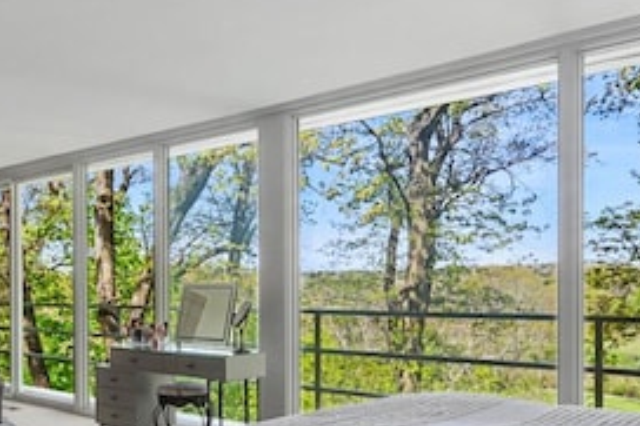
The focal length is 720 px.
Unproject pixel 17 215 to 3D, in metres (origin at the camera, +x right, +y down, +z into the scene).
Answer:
(-2.98, 0.02, 6.75)

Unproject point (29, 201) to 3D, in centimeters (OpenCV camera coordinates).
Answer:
(-299, -13, 708)

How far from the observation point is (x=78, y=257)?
601 centimetres

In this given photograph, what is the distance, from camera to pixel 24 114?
474 centimetres

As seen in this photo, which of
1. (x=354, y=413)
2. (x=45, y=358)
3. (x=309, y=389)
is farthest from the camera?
(x=45, y=358)

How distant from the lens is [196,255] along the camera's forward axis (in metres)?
6.16

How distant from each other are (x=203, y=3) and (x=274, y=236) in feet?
6.72

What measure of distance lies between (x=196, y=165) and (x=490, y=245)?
2.53 meters

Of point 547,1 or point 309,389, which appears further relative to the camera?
point 309,389

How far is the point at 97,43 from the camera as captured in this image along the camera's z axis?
3471 mm

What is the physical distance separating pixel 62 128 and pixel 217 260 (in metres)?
1.71

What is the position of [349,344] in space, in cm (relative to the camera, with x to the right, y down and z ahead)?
(22, 114, 617)

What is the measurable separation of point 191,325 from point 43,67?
2106 mm

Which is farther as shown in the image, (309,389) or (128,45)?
(309,389)

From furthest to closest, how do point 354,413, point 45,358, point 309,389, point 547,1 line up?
point 45,358, point 309,389, point 547,1, point 354,413

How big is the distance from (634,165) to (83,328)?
14.6 feet

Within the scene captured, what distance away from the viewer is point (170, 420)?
15.5ft

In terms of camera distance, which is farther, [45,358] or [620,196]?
[45,358]

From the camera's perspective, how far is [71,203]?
6.52 m

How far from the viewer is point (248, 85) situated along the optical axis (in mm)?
4353

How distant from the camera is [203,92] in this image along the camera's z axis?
446cm

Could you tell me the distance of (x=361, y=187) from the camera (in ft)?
20.9

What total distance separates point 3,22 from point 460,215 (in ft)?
12.9
